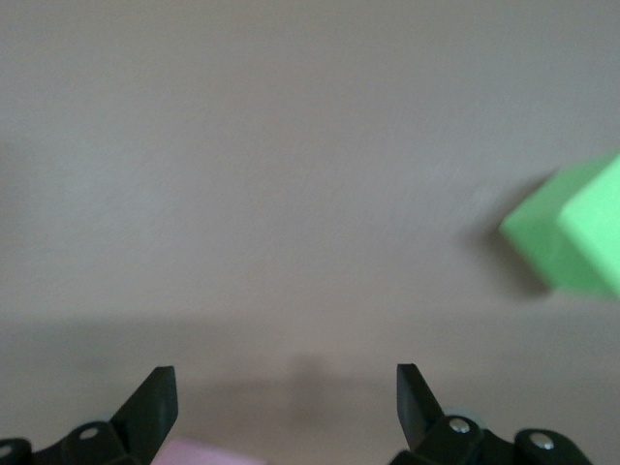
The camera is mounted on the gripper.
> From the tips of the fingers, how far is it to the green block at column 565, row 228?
16.6 centimeters.
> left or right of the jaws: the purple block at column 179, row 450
Left.
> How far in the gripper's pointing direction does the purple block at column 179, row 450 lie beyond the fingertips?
7.8 centimeters.
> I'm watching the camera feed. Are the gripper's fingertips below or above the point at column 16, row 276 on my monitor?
Below.
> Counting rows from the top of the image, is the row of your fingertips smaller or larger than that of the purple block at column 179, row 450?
Smaller.
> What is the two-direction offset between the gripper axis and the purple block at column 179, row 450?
7.9 centimeters left and 9.7 centimeters down.
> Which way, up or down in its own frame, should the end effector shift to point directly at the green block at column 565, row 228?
Up.
